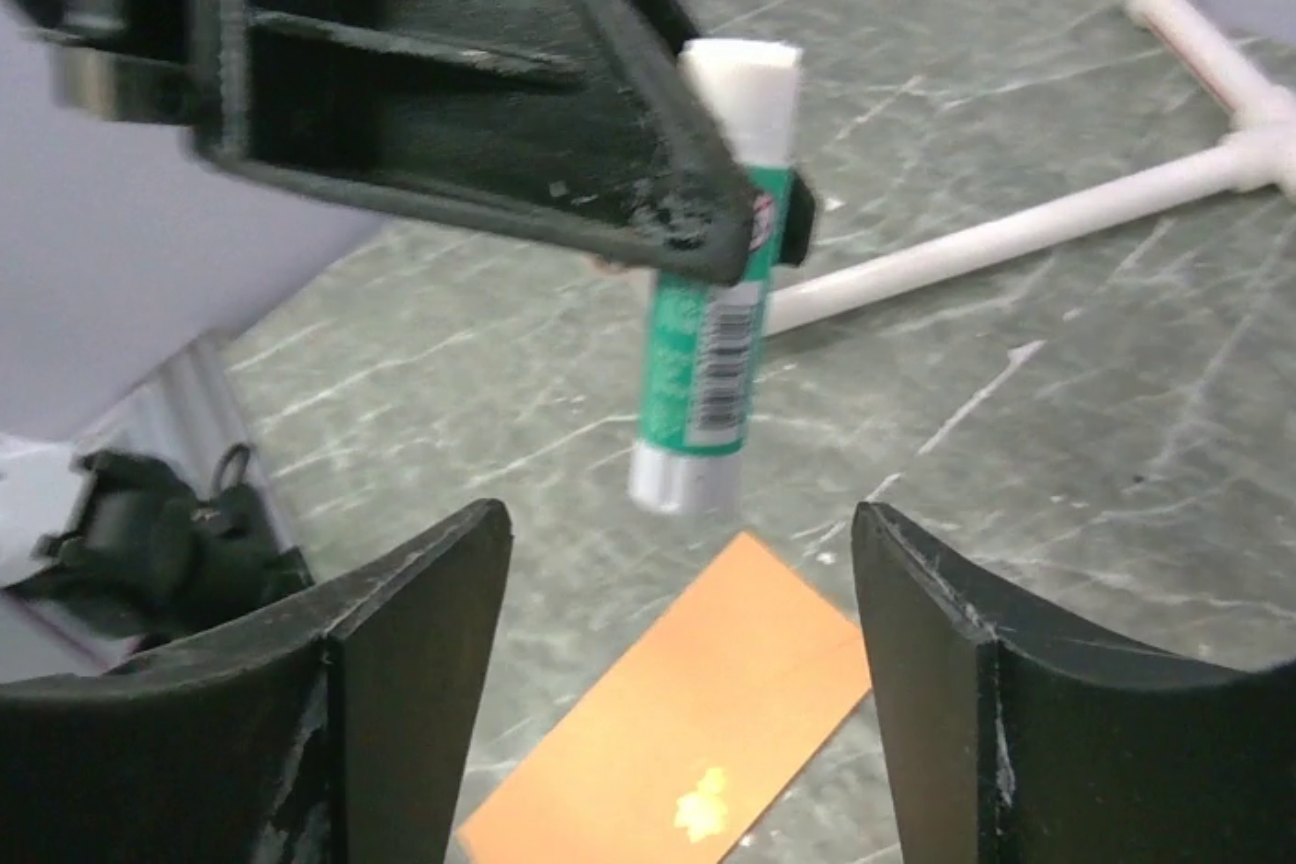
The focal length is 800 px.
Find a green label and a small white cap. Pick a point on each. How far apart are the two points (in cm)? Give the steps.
Green label: at (706, 320), depth ≈ 12.3 cm
Small white cap: at (679, 486), depth ≈ 13.3 cm
Gap across the image ≈ 2.7 cm
Depth gap = 13.3 − 12.3 = 1.0 cm
Total distance = √(gap across the image² + depth gap²) = √(2.7² + 1.0²) = 2.9 cm
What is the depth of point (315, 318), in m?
0.674
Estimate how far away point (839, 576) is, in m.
0.423
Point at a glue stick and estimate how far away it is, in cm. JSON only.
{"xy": [745, 74], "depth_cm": 11.2}
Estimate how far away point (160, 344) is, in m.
0.689
